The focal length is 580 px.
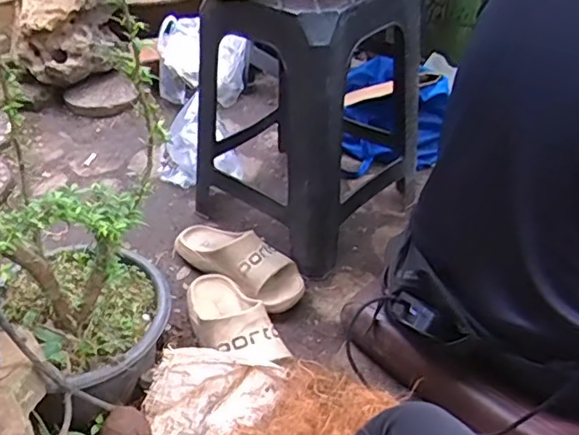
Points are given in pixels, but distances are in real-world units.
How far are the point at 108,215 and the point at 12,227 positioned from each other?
0.368ft

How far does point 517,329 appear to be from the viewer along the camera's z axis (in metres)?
0.696

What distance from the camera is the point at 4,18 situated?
191.1 centimetres

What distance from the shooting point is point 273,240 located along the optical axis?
1.157 meters

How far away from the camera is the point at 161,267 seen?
3.619ft

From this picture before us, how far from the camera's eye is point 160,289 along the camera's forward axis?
2.879ft

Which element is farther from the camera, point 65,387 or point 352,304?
point 352,304

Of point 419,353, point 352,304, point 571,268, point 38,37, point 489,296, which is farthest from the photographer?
point 38,37

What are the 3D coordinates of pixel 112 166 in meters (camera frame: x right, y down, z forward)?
(-0.445, -0.127, 1.422)

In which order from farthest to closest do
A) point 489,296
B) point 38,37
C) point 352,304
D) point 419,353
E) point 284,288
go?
point 38,37 > point 284,288 > point 352,304 > point 419,353 > point 489,296

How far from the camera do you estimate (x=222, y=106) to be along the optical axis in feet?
5.378

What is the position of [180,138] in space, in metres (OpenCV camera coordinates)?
(-0.256, -0.181, 1.341)

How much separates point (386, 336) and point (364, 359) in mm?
61

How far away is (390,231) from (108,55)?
1003 mm

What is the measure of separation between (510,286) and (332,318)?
38.5 cm

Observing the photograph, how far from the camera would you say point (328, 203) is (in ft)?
3.457

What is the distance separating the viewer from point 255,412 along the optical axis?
74.7cm

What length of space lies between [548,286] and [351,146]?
78.5 cm

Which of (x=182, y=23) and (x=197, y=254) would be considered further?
(x=182, y=23)

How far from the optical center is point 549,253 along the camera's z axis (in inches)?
25.68

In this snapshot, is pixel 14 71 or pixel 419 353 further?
pixel 14 71

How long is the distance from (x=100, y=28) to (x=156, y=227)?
0.777 m

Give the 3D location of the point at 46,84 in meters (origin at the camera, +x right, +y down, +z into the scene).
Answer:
(-0.712, -0.388, 1.662)
